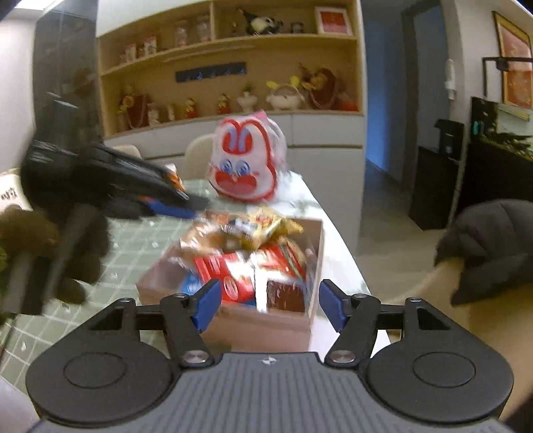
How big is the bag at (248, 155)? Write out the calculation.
Real span ≈ 21.2 cm
Endpoints: (241, 200), (256, 112)
Span in pixels = √((256 − 241)² + (200 − 112)²) = 89 px
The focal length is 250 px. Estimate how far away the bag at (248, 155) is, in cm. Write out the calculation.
Distance = focal length × real span / span in pixels = 250 × 21.2 / 89 = 59.6 cm
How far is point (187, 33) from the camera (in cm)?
119.5
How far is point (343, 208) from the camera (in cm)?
149.5
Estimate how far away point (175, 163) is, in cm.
140.1
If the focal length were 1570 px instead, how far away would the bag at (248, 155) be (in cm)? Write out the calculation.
Distance = focal length × real span / span in pixels = 1570 × 21.2 / 89 = 374.0 cm
